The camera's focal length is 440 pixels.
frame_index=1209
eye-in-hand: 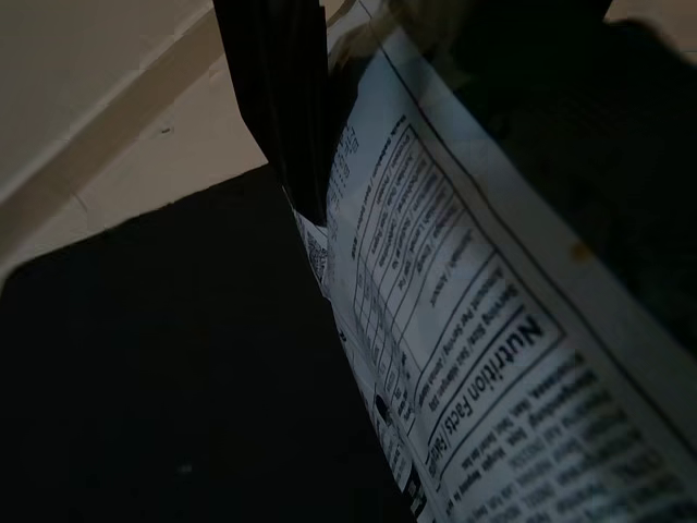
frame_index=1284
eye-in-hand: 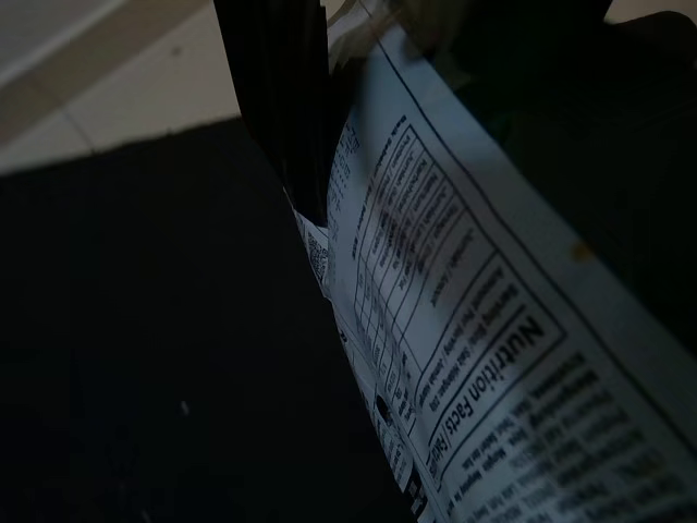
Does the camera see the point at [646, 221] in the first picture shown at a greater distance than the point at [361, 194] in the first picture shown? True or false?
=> false
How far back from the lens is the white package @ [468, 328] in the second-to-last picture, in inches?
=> 2.7 inches
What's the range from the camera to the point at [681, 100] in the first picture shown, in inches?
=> 2.3 inches
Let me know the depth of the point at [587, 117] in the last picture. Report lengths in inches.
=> 2.6 inches
